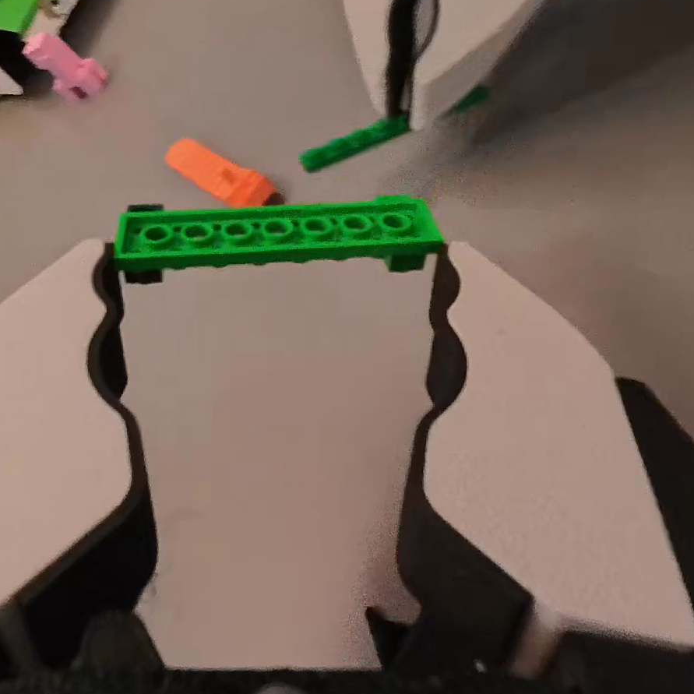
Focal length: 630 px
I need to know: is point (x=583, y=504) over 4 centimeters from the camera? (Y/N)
Y.
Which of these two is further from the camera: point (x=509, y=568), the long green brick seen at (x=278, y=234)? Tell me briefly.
The long green brick seen at (x=278, y=234).
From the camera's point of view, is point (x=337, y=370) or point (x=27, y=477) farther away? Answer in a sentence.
Point (x=337, y=370) is further away.
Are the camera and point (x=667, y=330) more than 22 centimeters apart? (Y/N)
N.
